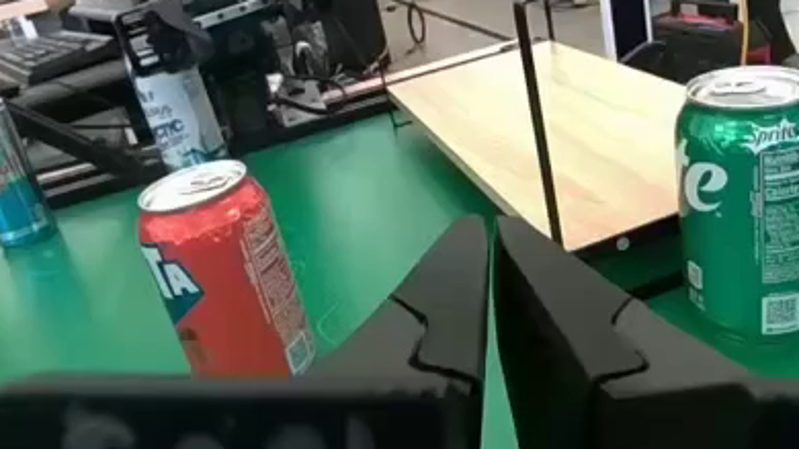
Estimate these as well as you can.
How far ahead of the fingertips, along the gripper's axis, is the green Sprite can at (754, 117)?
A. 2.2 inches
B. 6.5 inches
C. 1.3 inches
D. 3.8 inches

B

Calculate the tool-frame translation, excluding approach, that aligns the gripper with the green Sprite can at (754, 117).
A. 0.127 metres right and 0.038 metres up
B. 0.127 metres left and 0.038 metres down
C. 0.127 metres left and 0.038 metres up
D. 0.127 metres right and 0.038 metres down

D

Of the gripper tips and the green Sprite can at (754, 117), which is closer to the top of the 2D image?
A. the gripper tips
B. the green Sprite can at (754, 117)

B

